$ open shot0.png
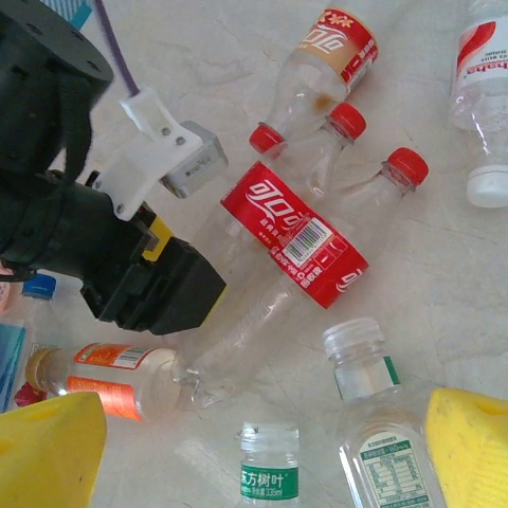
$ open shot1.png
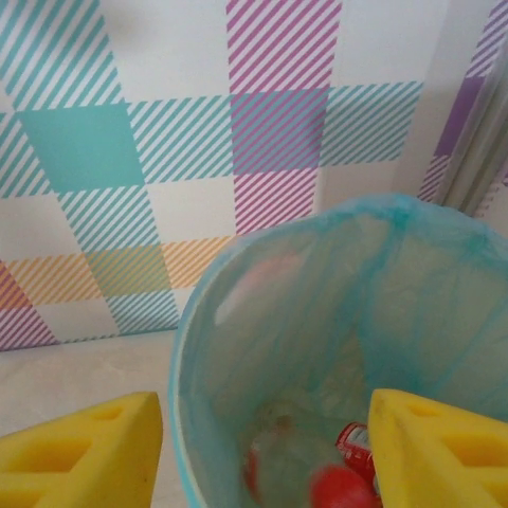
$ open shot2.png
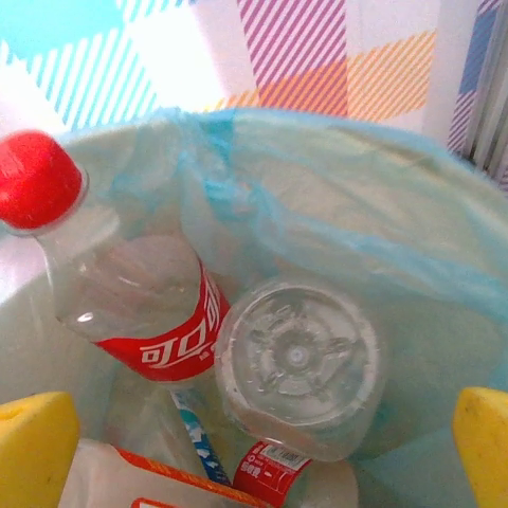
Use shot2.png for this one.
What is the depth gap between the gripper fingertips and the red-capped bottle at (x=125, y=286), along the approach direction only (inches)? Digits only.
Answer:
2.7
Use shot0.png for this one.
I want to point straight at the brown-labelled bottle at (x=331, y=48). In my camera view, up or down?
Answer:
up
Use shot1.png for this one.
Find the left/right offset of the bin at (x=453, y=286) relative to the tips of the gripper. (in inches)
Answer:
right by 5.1
